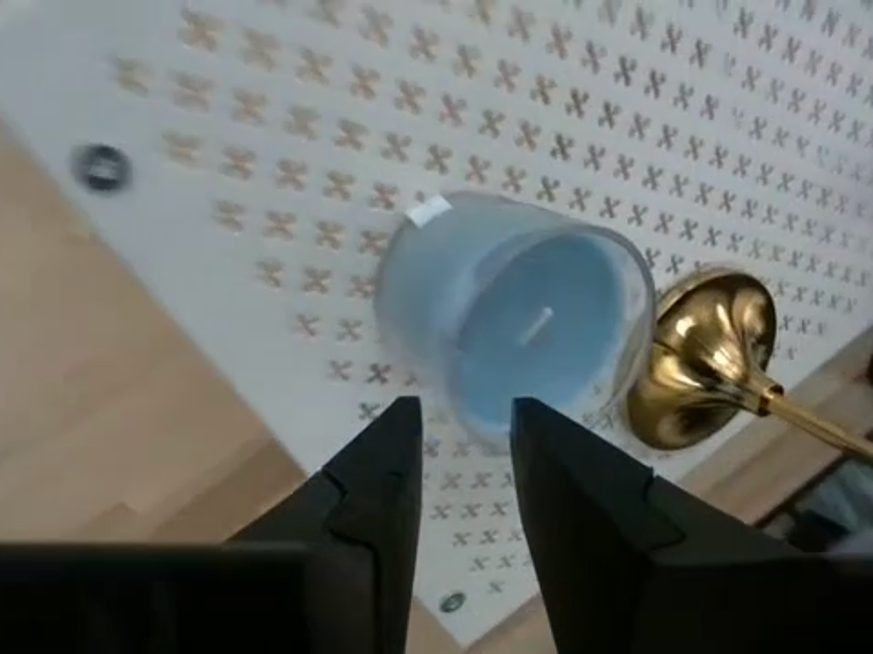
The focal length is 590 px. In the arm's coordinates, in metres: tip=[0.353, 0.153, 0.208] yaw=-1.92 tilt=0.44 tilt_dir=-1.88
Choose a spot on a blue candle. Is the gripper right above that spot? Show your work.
Blue candle: at (510, 327)
Going straight down, the gripper lands at: (369, 349)
Gap right in the image ≈ 0.017 m
Gap up in the image ≈ 0.015 m
Image right, in the arm's axes = (cos(yaw), sin(yaw)) = (cos(-1.92), sin(-1.92)) = (-0.342, -0.940)
Image up, in the arm's axes = (-sin(yaw), cos(yaw)) = (0.940, -0.342)
Move = gap right × image right + gap up × image up = 0.017 × (-0.342, -0.940) + 0.015 × (0.940, -0.342) = (0.008, -0.021) m
New position = tip + move = (0.353, 0.153) + (0.008, -0.021) = (0.361, 0.132) m
Length of the move = √(0.008² + (-0.021)²) = 0.022 m
Lined up (within 0.02 m)? 0.022 ≥ 0.02, so no
